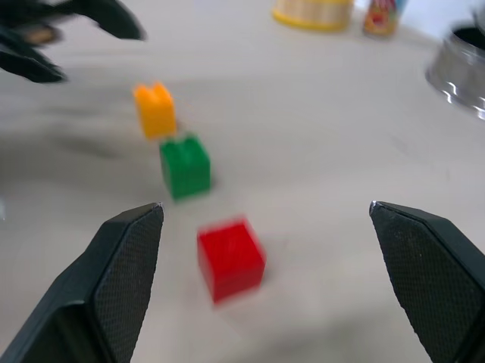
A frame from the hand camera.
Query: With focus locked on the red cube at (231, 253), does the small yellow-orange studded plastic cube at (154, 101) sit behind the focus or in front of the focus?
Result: Behind the focus
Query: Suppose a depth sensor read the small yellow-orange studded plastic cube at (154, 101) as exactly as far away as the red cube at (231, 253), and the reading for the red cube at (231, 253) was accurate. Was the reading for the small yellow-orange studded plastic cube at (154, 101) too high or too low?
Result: Too low
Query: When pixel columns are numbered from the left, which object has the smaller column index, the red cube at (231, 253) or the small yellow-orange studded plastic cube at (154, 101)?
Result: The small yellow-orange studded plastic cube
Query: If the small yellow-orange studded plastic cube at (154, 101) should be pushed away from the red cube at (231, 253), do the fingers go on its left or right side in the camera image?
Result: Right
